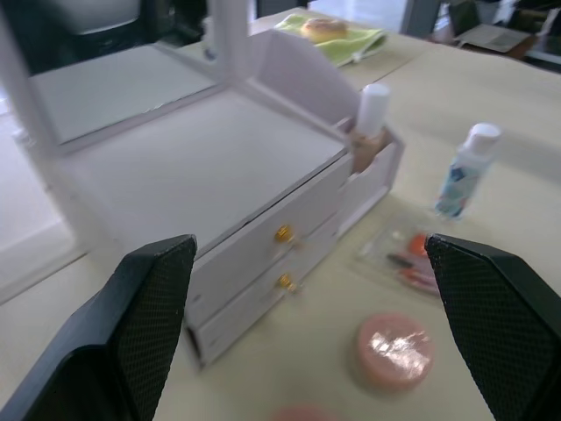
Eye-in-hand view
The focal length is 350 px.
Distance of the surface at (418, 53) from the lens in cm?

69.0 cm

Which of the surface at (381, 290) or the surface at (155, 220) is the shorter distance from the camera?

the surface at (155, 220)

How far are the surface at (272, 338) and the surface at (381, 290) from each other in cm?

10.1 cm

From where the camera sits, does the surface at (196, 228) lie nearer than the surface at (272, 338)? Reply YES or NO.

YES

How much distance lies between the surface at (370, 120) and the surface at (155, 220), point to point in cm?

22.4 cm

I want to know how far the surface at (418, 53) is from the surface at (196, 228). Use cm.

68.3 cm

